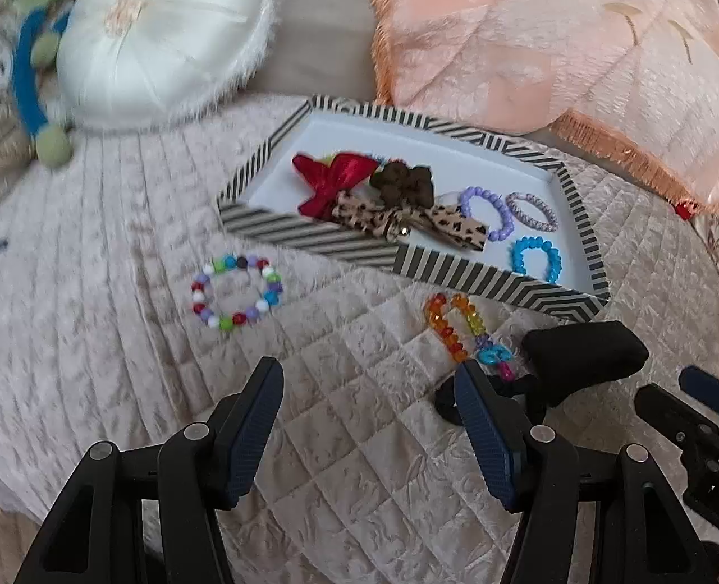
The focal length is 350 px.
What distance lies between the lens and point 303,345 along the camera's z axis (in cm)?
22.2

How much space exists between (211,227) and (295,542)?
0.829ft

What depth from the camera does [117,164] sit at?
332mm

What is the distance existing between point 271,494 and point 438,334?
15.2cm

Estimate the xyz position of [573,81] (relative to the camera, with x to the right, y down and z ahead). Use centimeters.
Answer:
(31.1, -30.7, 36.4)

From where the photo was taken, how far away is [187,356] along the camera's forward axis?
0.206 meters

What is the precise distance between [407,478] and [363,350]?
8.7 cm

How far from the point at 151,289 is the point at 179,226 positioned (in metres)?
0.074

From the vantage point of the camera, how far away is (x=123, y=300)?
0.222 m

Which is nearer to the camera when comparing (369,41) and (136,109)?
(136,109)

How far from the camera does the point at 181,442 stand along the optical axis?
7.0 cm

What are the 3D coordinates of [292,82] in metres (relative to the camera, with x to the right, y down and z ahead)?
(-0.116, -0.352, 0.501)

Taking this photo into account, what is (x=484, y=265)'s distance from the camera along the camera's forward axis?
0.769ft

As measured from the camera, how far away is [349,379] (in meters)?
0.210

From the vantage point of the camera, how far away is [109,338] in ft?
0.665

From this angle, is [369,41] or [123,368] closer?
[123,368]

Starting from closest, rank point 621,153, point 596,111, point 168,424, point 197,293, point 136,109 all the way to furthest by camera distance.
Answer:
point 168,424
point 197,293
point 136,109
point 596,111
point 621,153
